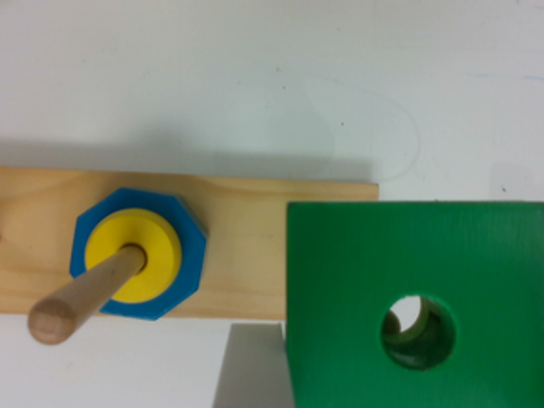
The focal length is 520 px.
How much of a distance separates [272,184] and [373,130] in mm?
76

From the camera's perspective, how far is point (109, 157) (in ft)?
1.07

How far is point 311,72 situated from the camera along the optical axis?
1.089ft

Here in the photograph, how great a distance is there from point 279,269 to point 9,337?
17.5 centimetres

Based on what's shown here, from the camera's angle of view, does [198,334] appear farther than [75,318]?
Yes

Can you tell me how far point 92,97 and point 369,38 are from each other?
0.18m

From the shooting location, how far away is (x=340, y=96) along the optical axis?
1.095ft

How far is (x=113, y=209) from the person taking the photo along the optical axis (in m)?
0.28

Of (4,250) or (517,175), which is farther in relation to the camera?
(517,175)

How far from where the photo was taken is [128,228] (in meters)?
0.26

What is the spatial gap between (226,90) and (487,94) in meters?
0.17

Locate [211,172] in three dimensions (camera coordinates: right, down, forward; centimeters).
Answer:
(-3.9, -1.9, 33.1)

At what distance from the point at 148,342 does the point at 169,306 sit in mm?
63

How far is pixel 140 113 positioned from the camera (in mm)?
328

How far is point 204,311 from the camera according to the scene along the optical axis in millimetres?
316

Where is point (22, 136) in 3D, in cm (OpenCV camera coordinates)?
(-15.4, -4.1, 32.4)

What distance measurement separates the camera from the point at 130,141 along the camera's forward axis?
0.33 metres

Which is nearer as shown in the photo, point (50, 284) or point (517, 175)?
point (50, 284)

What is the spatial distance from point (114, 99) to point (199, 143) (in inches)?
2.32

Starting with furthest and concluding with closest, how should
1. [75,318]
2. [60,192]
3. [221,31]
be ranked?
[221,31] > [60,192] > [75,318]

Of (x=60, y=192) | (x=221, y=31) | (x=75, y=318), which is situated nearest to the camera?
(x=75, y=318)

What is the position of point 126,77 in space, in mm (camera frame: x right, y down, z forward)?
(-91, -78, 326)

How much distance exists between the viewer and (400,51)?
33.4cm
